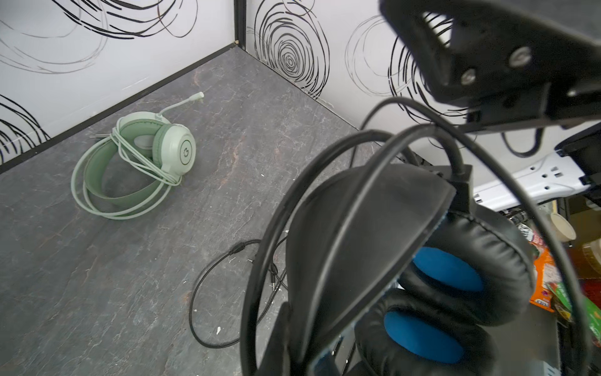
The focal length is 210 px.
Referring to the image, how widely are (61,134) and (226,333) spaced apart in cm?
57.3

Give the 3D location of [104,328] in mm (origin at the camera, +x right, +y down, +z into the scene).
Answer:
(-322, 212, 346)

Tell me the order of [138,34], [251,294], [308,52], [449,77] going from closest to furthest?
[251,294] → [449,77] → [138,34] → [308,52]

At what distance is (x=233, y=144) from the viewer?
0.561m

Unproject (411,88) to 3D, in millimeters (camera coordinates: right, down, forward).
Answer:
(317, -269, 588)

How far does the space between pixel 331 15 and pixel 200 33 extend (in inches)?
15.80

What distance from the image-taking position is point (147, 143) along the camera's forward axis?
44.3 centimetres

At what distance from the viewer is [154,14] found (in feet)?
1.721

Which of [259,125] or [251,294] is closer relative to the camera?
[251,294]

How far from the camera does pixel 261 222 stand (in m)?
0.486

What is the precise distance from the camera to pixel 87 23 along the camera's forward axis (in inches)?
17.16

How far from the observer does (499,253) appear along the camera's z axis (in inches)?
4.76

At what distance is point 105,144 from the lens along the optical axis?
1.398 feet

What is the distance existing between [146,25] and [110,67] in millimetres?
131

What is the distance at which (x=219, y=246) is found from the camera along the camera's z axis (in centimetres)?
44.3

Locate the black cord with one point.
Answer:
[237, 249]

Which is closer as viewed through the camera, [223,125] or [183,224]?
[183,224]

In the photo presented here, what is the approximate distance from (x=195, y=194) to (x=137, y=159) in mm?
124
